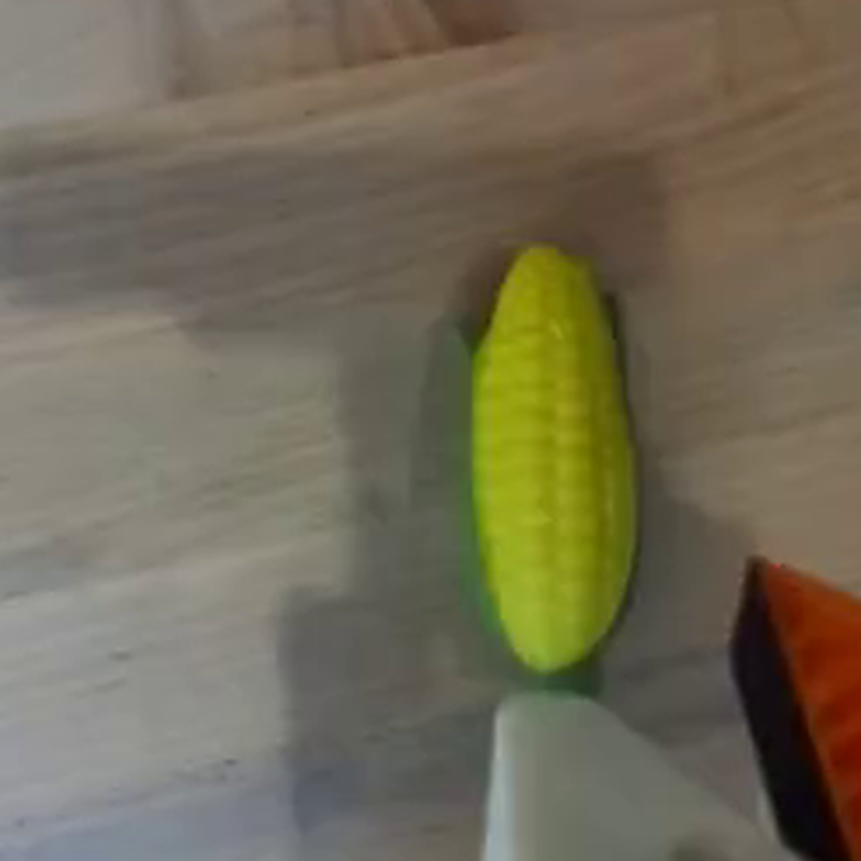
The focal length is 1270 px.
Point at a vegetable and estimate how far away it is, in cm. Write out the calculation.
Position in the image: (554, 449)
Endpoints: (470, 462), (638, 462)
Apparent size = 638 - 470 = 168 px
Real size ≈ 3.4 cm
Depth = focal length · real size / apparent size = 1270 · 3.4 / 168 = 25.7 cm
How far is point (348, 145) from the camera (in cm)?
26.1
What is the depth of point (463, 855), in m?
0.29
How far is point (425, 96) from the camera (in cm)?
26.2
